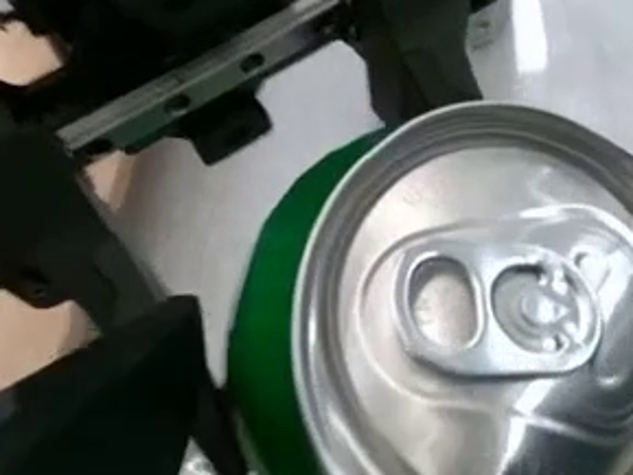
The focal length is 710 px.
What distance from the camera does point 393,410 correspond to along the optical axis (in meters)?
0.085

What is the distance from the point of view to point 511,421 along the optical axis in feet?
0.277

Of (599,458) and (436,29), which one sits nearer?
(599,458)

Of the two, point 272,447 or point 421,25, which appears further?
point 421,25

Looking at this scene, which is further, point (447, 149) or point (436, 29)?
point (436, 29)

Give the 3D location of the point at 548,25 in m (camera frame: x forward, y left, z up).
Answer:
(0.434, -0.146, 0.133)

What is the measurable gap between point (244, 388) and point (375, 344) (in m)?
0.021

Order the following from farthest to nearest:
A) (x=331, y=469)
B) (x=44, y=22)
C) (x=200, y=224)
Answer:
(x=200, y=224)
(x=44, y=22)
(x=331, y=469)

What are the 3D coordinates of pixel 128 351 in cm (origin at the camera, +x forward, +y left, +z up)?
(8.5, 2.2, -1.3)

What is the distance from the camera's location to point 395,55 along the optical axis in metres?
0.162

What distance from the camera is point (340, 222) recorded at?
8.9 centimetres

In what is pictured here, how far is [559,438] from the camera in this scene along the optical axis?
3.30 inches

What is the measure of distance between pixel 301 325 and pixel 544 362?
0.030 metres

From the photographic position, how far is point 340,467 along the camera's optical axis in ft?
0.270

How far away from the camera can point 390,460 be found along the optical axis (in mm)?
83

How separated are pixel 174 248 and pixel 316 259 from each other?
326 mm

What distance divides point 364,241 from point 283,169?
33.1 cm

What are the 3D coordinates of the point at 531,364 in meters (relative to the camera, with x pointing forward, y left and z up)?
(0.084, -0.026, -0.015)

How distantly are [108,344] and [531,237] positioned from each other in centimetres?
5.4

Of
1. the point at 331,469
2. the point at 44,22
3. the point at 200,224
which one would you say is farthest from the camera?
the point at 200,224

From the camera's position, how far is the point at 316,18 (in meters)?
0.162

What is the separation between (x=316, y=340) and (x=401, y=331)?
10 mm

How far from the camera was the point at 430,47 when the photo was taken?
0.161 meters
